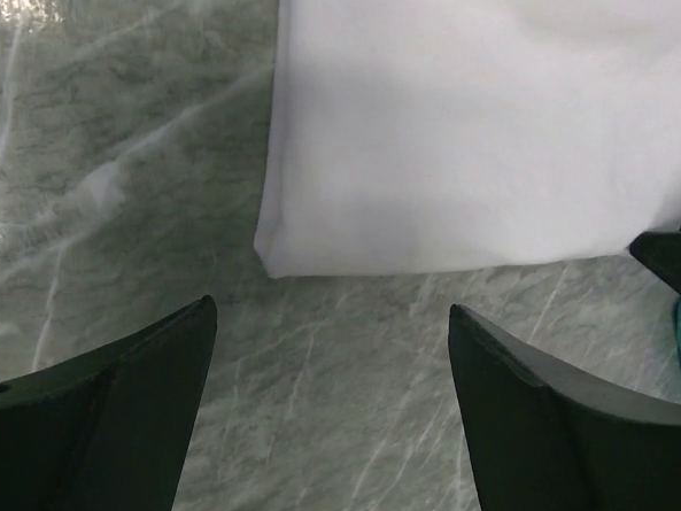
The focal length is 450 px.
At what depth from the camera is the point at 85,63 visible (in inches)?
5.20

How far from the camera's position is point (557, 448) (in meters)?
0.071

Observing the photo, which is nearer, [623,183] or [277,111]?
[277,111]

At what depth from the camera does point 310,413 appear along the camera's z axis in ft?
0.720

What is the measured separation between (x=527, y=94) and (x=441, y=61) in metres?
0.047

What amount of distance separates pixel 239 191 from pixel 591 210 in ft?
0.541

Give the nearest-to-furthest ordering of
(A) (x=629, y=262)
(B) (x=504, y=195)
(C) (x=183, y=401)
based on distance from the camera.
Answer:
(C) (x=183, y=401) < (B) (x=504, y=195) < (A) (x=629, y=262)

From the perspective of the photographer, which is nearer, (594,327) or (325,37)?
(325,37)

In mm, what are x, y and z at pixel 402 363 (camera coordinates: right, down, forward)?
(33, 57, 238)

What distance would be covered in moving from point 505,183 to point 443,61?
2.26 inches

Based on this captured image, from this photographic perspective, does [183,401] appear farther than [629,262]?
No

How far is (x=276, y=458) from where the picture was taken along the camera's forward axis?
219 mm

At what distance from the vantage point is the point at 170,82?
0.144 meters

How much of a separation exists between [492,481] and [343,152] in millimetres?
116

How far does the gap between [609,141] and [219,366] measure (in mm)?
208

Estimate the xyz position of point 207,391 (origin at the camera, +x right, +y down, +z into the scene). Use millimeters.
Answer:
(-56, 57, 188)

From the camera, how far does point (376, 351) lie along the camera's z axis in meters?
0.226

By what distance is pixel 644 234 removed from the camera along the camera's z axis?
0.227 m

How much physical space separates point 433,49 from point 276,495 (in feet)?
0.719

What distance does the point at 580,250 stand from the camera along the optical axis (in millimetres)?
218

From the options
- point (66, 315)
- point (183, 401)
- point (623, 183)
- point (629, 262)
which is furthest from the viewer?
point (629, 262)

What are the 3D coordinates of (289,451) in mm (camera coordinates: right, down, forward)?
(-25, 97, 221)

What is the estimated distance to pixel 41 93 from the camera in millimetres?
130
